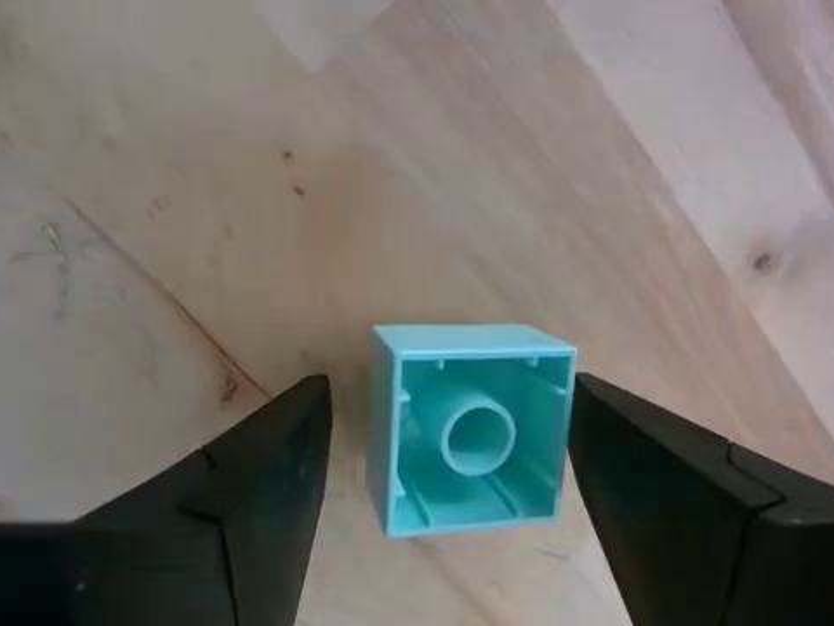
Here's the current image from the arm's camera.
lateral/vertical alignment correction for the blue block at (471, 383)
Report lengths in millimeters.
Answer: Right 1 millimetre / up 7 millimetres.
